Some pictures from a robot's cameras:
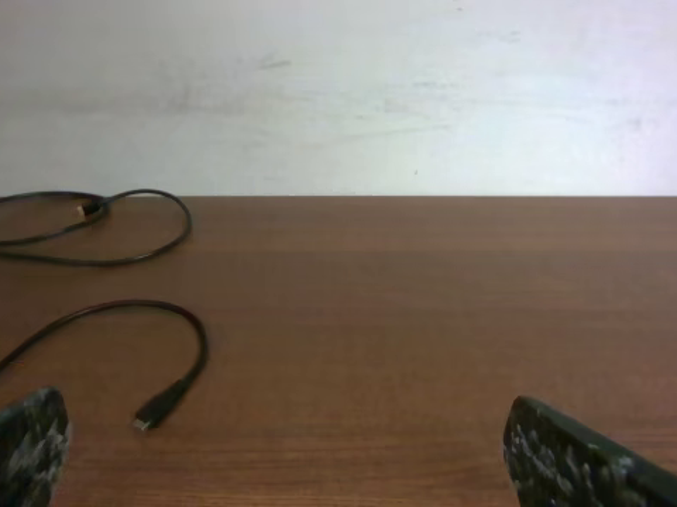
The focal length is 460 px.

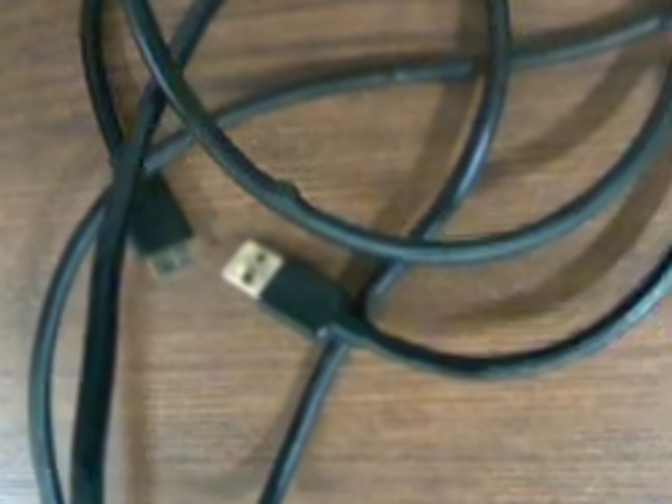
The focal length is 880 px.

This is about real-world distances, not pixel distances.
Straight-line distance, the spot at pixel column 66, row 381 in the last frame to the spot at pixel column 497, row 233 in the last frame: 0.126 m.
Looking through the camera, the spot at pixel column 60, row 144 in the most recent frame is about 0.239 m away.
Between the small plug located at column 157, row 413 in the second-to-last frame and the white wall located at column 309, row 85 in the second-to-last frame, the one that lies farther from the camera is the white wall.
